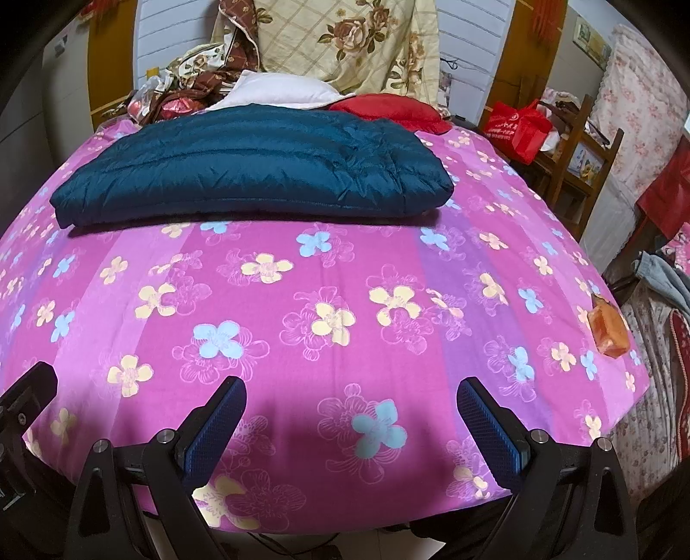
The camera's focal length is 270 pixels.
Question: Measure how far the sheet at (345,280) and point (268,498) are from each other.
Answer: 7.2 inches

Question: I wonder if the red bag at (517,127) is further away from the camera than the sheet at (345,280). Write 1 for yes and 0 for no.
Answer: 1

Question: I'd like to know which is nearer the camera: point (318,298) or point (163,219).
Answer: point (318,298)

Question: Of point (315,364) and point (268,498), is the latter farther from the camera? Write 1 for yes and 0 for no.
Answer: 0

Question: Which sits further from the lens, point (469,105) or point (271,232)?
Answer: point (469,105)

Question: If I'm looking through this camera, how far away is point (503,492)?
Answer: 5.4 inches

